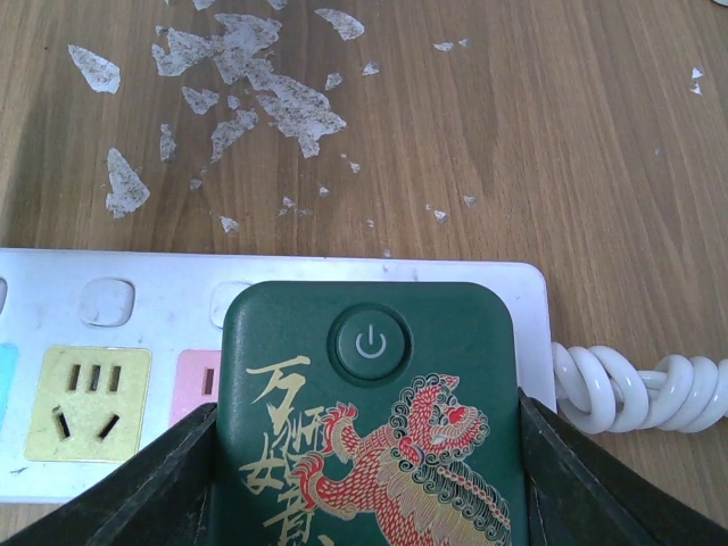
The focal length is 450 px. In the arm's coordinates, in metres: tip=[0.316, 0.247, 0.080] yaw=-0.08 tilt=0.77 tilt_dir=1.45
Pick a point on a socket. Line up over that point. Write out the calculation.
Socket: pixel (92, 387)
Going straight down, the gripper lands at: (368, 427)
Gap right in the image: about -0.083 m
Gap up in the image: about 0.011 m
Image right, in the arm's axes = (cos(yaw), sin(yaw)) = (cos(-0.08), sin(-0.08)) = (0.997, -0.080)
Image up, in the arm's axes = (-sin(yaw), cos(yaw)) = (0.080, 0.997)
Move = gap right * image right + gap up * image up = -0.083 * (0.997, -0.080) + 0.011 * (0.080, 0.997) = (-0.082, 0.018) m
Target = tip + move = (0.316, 0.247) + (-0.082, 0.018) = (0.234, 0.265) m
Length of the move = sqrt((-0.082)^2 + 0.018^2) = 0.084 m
Already lined up (within 0.02 m)? 0.084 >= 0.02, so no
